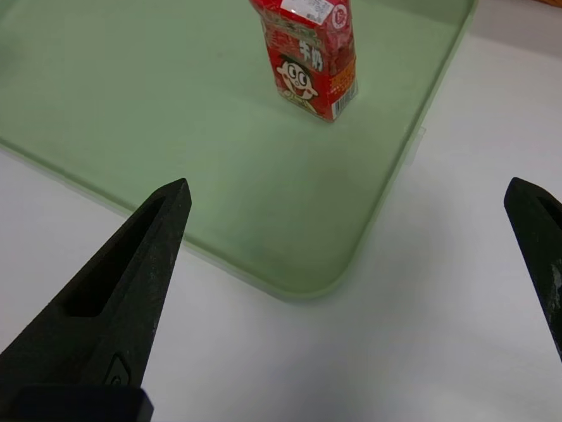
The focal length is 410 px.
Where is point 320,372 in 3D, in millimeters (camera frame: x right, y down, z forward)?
(23, 92, 234)

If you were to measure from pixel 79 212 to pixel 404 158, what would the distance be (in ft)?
0.76

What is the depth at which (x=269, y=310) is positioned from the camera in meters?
0.25

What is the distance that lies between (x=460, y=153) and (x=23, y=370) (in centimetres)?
25.5

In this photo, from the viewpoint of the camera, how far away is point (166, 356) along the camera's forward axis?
0.843 feet

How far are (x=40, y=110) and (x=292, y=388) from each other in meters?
0.29

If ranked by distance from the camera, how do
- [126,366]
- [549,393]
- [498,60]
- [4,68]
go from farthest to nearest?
[4,68] > [498,60] > [549,393] > [126,366]

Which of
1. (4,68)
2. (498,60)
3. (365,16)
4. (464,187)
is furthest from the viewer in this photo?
(4,68)

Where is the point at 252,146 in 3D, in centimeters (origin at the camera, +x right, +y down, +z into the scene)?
(-1.9, -4.5, 28.8)

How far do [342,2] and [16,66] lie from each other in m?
0.30

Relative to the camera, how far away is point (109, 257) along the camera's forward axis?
90mm

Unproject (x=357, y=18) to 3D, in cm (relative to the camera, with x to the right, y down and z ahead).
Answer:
(5.8, -14.5, 30.3)

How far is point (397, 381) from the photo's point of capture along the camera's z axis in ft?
0.74

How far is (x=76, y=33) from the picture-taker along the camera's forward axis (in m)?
0.36

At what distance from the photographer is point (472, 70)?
274mm

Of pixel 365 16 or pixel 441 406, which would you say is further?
pixel 365 16

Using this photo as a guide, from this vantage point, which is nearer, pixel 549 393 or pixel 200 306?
pixel 549 393

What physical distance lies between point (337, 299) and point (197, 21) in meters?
0.25

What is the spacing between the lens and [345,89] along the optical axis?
0.846 feet

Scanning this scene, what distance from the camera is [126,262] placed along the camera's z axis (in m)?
0.09

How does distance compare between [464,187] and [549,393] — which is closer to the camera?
[549,393]

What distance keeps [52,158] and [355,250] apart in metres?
0.24

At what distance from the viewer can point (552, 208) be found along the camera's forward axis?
0.10 m
